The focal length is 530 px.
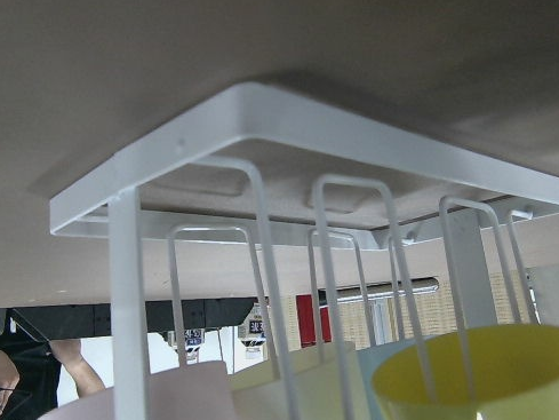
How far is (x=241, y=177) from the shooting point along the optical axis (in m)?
0.215

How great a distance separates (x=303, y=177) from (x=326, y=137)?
3.09 inches

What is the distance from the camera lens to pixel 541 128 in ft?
0.624

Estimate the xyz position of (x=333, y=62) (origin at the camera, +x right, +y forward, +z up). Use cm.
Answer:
(1.3, 12.8, 3.5)

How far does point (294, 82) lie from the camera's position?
0.445 ft

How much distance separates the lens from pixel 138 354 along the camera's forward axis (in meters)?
0.154

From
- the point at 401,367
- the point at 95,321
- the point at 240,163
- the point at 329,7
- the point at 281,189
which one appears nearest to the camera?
the point at 329,7

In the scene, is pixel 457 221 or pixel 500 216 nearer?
pixel 500 216

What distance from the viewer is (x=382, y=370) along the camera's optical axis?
0.692 ft

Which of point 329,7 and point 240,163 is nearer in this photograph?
point 329,7

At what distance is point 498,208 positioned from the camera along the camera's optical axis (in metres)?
0.303

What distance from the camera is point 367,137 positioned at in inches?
6.30

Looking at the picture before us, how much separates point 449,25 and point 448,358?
152 mm

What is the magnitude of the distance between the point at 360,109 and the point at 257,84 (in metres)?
0.039

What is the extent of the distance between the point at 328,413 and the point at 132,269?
116 mm

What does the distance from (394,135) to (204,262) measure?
297 mm

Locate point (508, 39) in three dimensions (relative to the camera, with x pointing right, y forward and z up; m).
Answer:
(0.053, 0.125, 0.040)

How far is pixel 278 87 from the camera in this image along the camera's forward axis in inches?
5.36

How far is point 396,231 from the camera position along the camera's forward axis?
206 millimetres

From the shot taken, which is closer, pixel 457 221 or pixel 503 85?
pixel 503 85

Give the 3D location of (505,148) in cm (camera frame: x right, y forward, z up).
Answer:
(8.8, 20.9, 2.4)

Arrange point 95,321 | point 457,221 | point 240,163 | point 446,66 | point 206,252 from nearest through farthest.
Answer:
point 446,66
point 240,163
point 457,221
point 206,252
point 95,321

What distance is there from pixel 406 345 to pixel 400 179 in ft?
0.312
